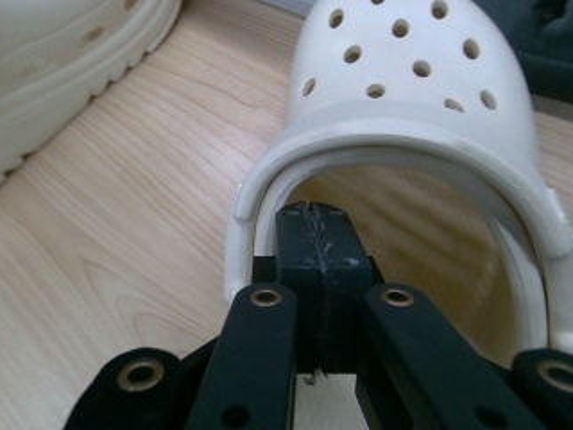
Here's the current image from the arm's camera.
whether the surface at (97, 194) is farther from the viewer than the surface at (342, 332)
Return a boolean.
True
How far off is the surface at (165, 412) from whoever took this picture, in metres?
0.050 m.
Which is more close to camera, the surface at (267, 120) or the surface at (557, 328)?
The surface at (557, 328).
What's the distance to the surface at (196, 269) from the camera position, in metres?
0.196 m.
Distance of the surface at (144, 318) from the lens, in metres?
0.191 m.
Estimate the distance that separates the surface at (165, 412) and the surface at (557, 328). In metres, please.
0.089 m.
